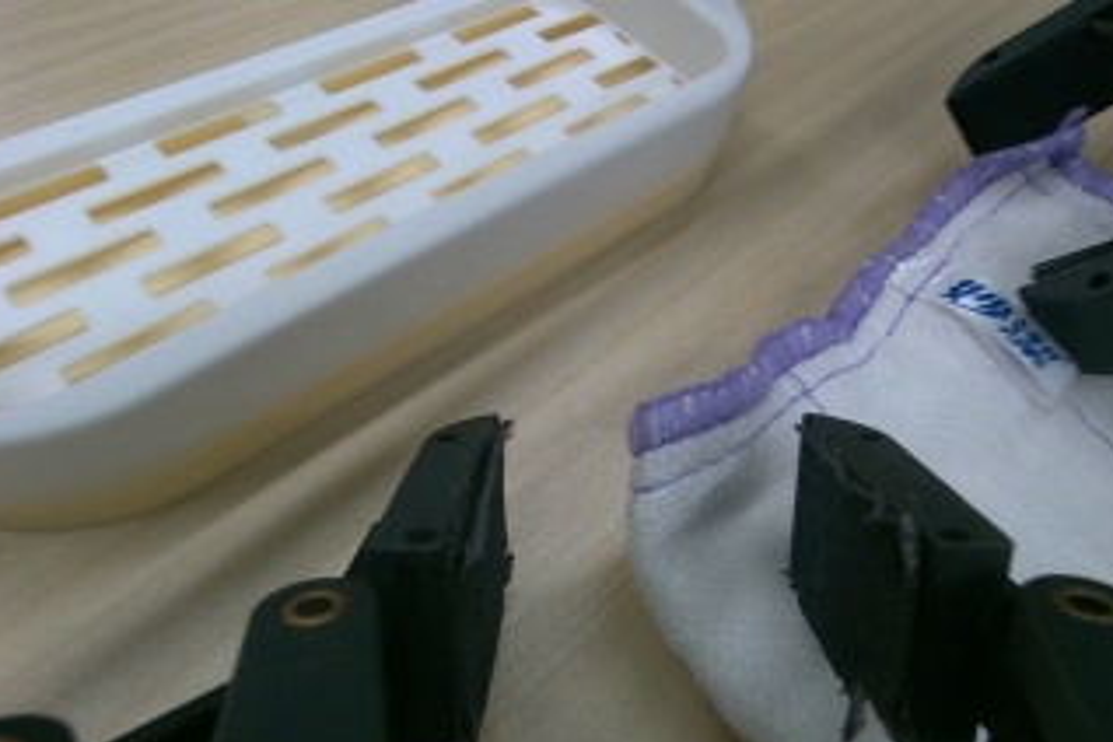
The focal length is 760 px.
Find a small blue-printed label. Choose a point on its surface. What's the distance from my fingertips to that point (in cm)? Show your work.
Where the fingertips would meet: at (656, 470), depth: about 11.4 cm
Small blue-printed label: at (971, 299), depth: about 12.8 cm
Forward = object depth - fingertip depth = 12.8 - 11.4 = 1.4 cm
Right of the fingertips: about 5.5 cm
Down from the fingertips: about -2.8 cm
Distance = sqrt(forward^2 + right^2 + down^2) = sqrt(1.4^2 + 5.5^2 + (-2.8)^2) = 6.3 cm
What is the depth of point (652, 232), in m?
0.155
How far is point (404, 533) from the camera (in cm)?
7.2
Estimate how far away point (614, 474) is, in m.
0.125
